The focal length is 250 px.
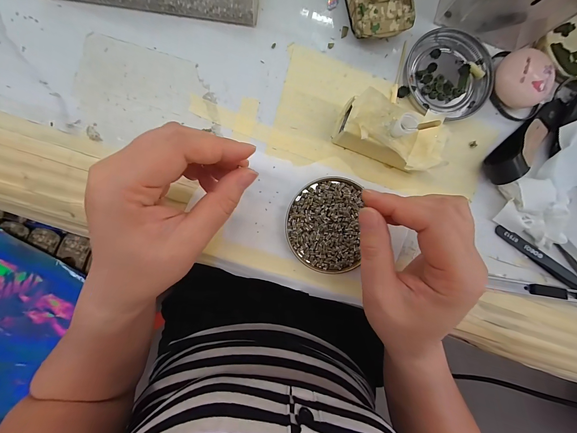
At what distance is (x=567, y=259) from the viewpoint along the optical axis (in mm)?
237

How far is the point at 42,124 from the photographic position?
20.1 cm

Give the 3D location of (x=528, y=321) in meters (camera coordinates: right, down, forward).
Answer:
(0.217, 0.095, 0.227)

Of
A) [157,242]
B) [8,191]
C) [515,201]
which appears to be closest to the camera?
[157,242]

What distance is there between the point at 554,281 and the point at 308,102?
28.4cm

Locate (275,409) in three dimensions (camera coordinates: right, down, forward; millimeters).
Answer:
(-10, 149, 194)

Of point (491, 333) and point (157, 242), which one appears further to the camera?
point (491, 333)

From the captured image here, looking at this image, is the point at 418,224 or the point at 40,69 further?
the point at 40,69

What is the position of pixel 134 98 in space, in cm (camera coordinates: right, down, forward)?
(-12.8, -9.8, 20.8)

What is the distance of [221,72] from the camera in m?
0.213

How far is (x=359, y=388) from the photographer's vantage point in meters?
0.290

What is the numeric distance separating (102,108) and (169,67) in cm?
6.4

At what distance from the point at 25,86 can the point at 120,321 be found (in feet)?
0.672

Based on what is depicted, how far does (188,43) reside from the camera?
8.33 inches

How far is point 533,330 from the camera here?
0.748ft

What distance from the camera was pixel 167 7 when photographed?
7.97 inches

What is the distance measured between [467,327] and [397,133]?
186 mm

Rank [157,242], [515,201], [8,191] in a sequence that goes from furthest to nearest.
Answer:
[515,201]
[8,191]
[157,242]

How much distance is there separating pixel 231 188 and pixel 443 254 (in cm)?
12.7

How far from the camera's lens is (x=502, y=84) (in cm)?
22.0

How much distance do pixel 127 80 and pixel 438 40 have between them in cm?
27.6

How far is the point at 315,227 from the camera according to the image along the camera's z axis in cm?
21.2

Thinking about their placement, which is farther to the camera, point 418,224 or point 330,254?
point 330,254
